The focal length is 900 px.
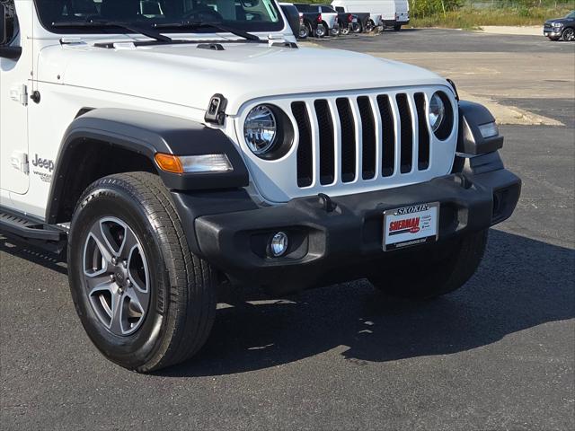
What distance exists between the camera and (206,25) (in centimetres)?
539

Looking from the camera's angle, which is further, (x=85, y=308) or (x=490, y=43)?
(x=490, y=43)

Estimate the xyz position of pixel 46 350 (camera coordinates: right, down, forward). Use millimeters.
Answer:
(-1194, 669, 4438)

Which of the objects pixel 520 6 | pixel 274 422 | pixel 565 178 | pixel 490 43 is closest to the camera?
pixel 274 422

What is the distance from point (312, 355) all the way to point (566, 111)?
11.7 m

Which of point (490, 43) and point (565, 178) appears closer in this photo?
point (565, 178)

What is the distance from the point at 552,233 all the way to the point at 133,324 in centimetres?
386

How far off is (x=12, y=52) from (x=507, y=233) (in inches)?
153

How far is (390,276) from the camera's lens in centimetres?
527

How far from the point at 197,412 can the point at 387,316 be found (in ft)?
5.24

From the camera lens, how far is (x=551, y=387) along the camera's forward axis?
4.15 metres

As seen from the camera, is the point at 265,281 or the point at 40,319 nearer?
the point at 265,281

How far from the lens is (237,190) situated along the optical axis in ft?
12.3

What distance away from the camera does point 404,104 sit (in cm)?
429

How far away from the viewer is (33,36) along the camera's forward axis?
4.76 meters

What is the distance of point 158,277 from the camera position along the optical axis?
12.5 ft

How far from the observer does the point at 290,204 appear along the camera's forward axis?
12.5 feet

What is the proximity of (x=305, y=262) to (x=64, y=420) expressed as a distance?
119 cm

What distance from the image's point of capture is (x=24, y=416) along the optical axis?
3742 mm

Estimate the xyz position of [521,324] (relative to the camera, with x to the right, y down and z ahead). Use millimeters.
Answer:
(1291, 602, 4945)

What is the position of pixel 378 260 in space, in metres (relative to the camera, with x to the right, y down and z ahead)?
(0.43, 0.21, 4.21)

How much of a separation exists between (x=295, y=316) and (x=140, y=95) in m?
1.57

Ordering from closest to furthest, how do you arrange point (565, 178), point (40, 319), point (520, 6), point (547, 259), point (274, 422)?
point (274, 422) < point (40, 319) < point (547, 259) < point (565, 178) < point (520, 6)
